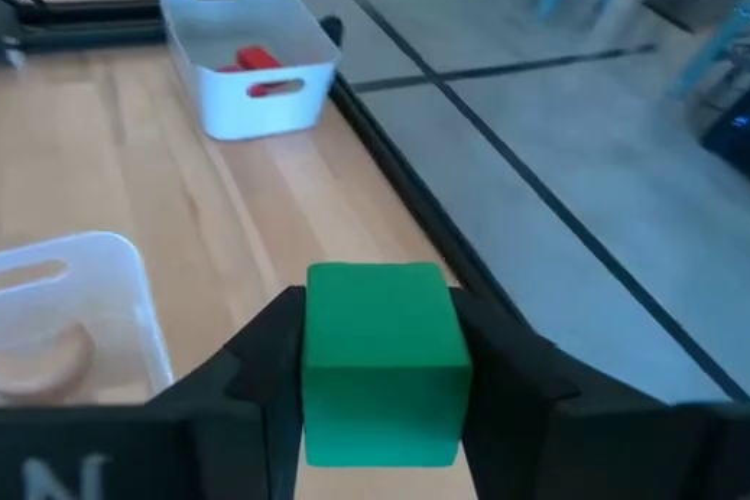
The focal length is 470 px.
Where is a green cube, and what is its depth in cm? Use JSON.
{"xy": [386, 361], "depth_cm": 8.2}
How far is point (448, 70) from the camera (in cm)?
217.2
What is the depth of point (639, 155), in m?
2.005
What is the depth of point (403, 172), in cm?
46.7
